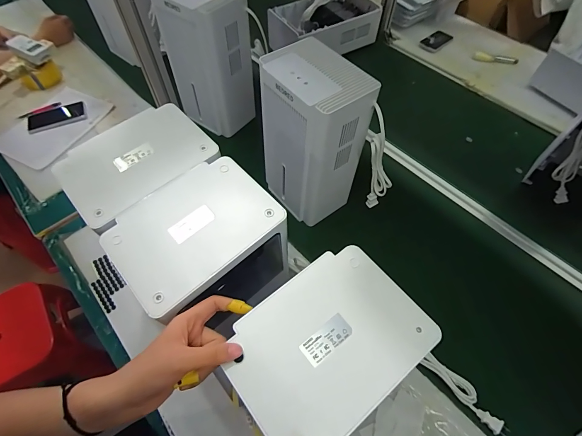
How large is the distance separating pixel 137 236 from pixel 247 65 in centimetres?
62.2

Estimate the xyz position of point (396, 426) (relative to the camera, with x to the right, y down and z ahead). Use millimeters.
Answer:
(188, 372, 577)

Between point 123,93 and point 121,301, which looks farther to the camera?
point 123,93

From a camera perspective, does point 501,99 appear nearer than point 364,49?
Yes

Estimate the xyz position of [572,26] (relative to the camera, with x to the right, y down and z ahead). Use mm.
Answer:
(1044, -711, 1199)

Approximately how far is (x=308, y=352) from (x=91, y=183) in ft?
1.143

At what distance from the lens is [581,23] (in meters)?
1.178

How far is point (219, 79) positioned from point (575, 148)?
34.24 inches

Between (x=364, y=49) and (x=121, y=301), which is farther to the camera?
(x=364, y=49)

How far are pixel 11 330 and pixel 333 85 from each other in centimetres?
111.3

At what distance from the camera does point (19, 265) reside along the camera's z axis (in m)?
1.530

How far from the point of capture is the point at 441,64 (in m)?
1.143

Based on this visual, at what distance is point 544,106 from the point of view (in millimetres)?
1047

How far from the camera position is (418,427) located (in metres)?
0.571

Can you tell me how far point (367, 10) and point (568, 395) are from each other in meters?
1.227

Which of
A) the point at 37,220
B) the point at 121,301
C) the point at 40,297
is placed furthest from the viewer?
the point at 40,297

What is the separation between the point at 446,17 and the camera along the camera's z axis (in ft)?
4.315

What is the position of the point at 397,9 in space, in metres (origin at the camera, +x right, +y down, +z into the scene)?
(0.395, -0.775, 1.201)

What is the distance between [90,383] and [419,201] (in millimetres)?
860

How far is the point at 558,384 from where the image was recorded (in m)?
0.667

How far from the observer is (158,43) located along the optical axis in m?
1.068

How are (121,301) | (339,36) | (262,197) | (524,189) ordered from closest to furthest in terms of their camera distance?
(262,197) < (121,301) < (524,189) < (339,36)

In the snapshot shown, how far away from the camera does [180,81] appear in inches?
33.07
